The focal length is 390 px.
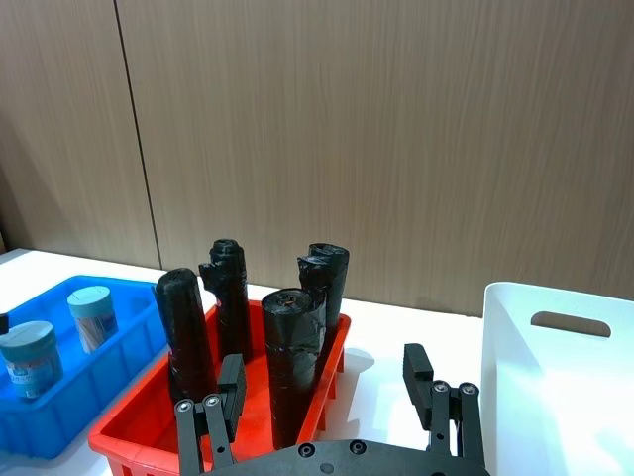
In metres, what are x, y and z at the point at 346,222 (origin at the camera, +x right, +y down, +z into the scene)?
(0.049, -0.025, 0.616)

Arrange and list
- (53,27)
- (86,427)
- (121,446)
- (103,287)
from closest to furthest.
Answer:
1. (121,446)
2. (86,427)
3. (103,287)
4. (53,27)

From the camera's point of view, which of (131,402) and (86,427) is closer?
(131,402)

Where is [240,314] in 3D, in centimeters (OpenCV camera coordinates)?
(-9.1, 9.3, 47.7)

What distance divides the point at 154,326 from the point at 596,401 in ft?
1.77

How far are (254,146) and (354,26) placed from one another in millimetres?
225

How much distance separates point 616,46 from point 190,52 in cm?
55.7

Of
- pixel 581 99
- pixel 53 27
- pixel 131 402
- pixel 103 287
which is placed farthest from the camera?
pixel 53 27

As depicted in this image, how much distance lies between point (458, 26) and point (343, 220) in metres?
0.30

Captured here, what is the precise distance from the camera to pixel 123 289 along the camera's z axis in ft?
1.84

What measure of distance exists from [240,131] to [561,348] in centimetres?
53.1

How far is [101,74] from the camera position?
64.9 centimetres

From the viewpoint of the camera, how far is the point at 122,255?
0.78 metres

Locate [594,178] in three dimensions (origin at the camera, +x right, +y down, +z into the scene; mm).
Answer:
(355, -76, 491)

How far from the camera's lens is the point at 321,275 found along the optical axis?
42.4cm

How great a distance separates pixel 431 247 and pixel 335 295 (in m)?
0.22

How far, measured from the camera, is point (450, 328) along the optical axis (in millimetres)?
581

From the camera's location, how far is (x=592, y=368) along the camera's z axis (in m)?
0.45

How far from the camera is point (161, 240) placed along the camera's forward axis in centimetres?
73.9

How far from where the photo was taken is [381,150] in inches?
22.02

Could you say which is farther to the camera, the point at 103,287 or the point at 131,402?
the point at 103,287

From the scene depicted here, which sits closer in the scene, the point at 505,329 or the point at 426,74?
the point at 505,329

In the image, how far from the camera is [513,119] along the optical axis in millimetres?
495
